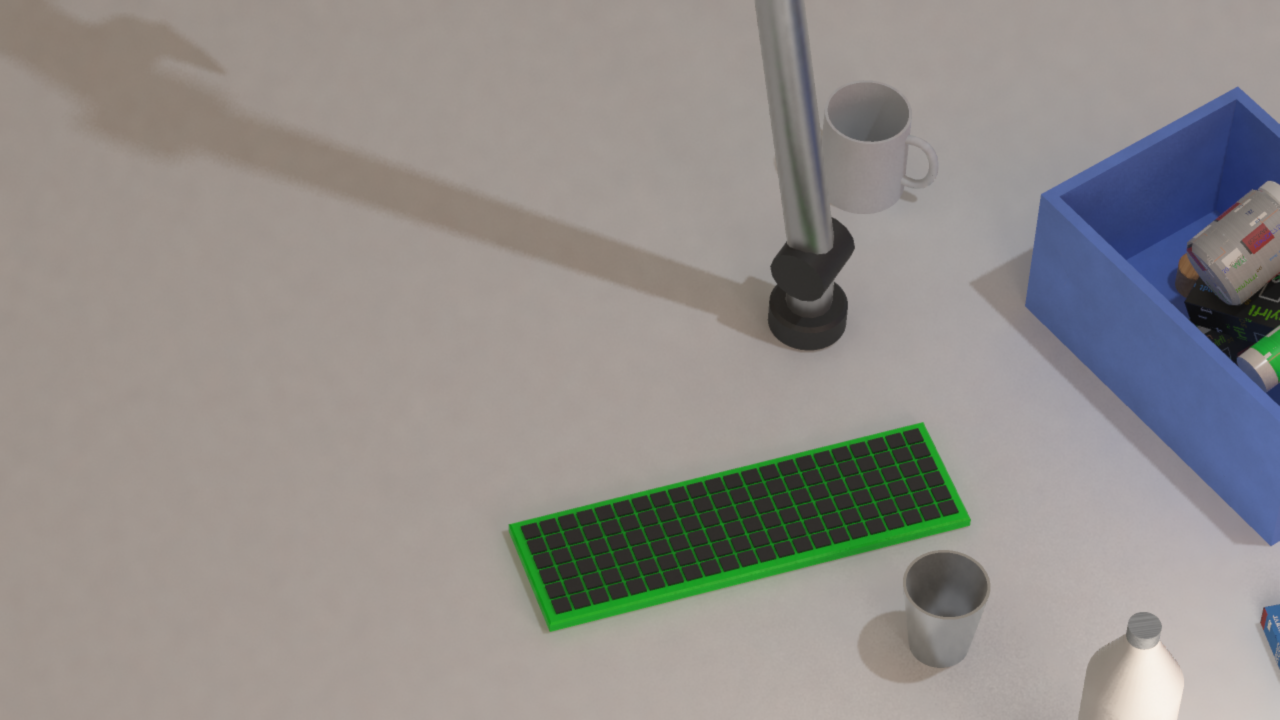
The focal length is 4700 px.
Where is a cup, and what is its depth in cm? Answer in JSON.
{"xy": [943, 605], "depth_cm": 452.3}
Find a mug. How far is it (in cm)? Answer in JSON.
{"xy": [870, 147], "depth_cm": 480.2}
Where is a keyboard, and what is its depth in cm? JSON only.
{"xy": [737, 526], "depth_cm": 458.5}
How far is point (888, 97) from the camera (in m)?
4.862
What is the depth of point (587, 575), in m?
4.541
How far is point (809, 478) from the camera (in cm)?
462.7
